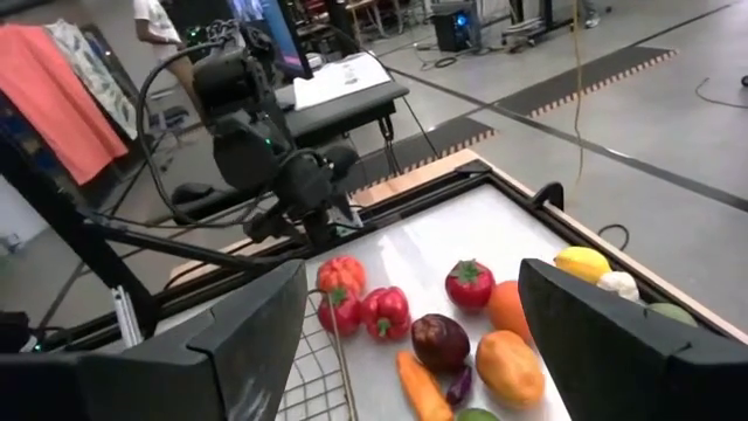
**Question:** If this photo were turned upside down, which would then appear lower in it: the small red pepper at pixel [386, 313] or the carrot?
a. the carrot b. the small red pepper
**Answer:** b. the small red pepper

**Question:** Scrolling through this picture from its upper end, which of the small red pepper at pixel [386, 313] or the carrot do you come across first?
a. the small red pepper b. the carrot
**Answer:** a. the small red pepper

